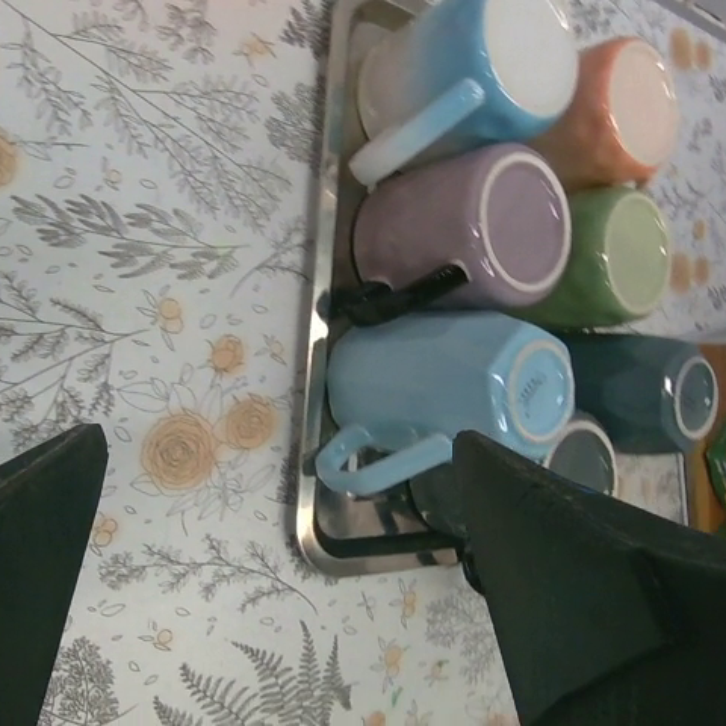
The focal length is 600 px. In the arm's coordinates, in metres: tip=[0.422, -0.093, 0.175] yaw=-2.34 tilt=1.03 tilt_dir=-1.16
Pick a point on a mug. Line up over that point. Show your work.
Mug: at (481, 71)
Spot straight below the gripper: (108, 415)
Error right in the picture ≈ 0.148 m
Error up in the picture ≈ 0.165 m
Picture right, in the arm's axes = (cos(yaw), sin(yaw)) = (cos(-2.34), sin(-2.34)) = (-0.696, -0.718)
Picture up, in the arm's axes = (-sin(yaw), cos(yaw)) = (0.718, -0.696)
Move = error right · picture right + error up · picture up = 0.148 · (-0.696, -0.718) + 0.165 · (0.718, -0.696) = (0.015, -0.221) m
New position = tip + move = (0.422, -0.093) + (0.015, -0.221) = (0.437, -0.314) m
Distance to move = √(0.015² + (-0.221)²) = 0.222 m
Already lined up (within 0.02 m)? 0.222 ≥ 0.02, so no
